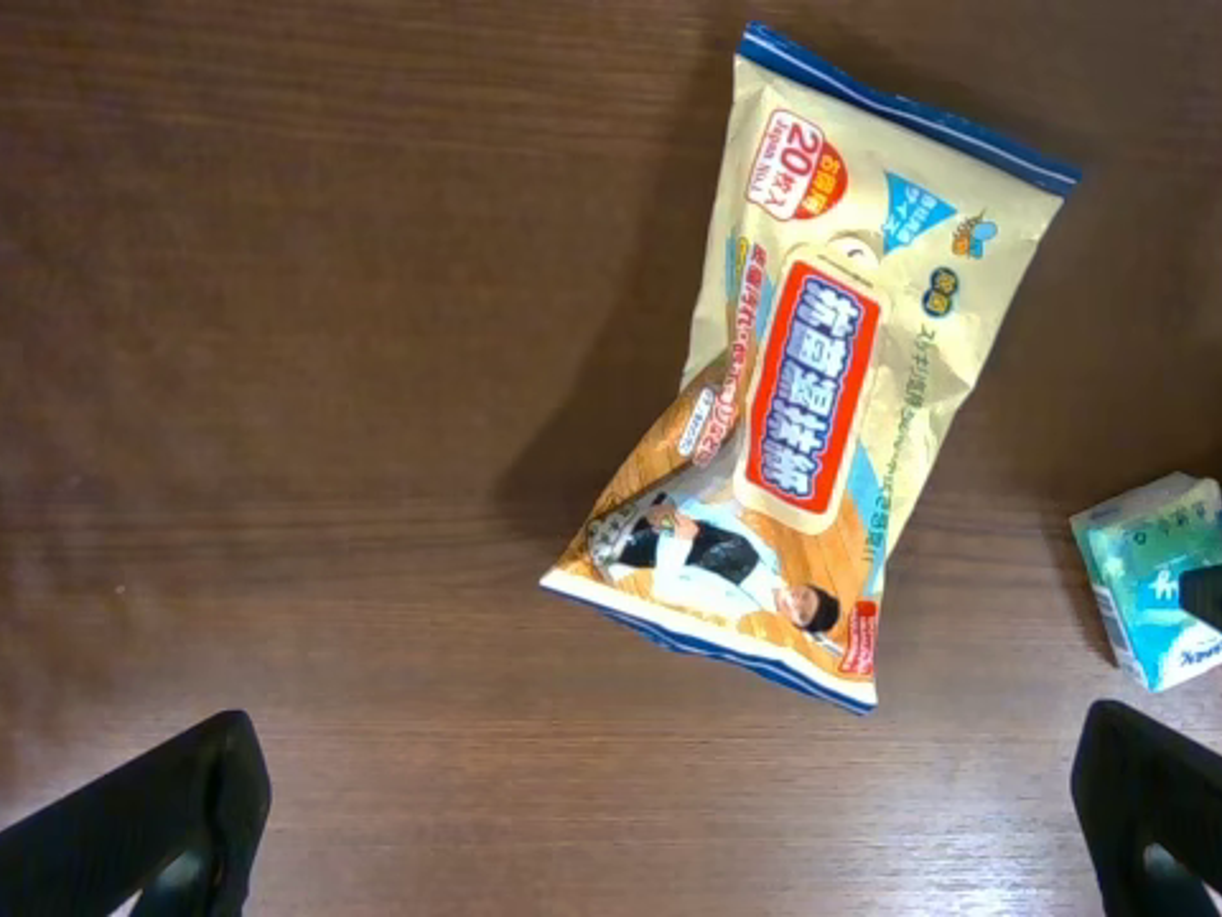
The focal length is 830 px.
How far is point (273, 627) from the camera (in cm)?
32.4
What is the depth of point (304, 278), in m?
0.31
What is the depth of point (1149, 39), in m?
0.33
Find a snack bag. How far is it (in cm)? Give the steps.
Position in the image: (887, 207)
Opposite edges: (699, 653), (911, 102)
Apparent size = sqrt((911 - 699)^2 + (653 - 102)^2) = 590 px
Physical size: about 22.0 cm
Depth = focal length * physical size / apparent size = 830 * 22.0 / 590 = 30.9 cm
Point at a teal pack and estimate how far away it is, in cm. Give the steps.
Position in the image: (1151, 533)
Opposite edges: (1139, 491), (1201, 672)
Apparent size = sqrt((1201 - 1139)^2 + (672 - 491)^2) = 191 px
Physical size: about 7.7 cm
Depth = focal length * physical size / apparent size = 830 * 7.7 / 191 = 33.5 cm
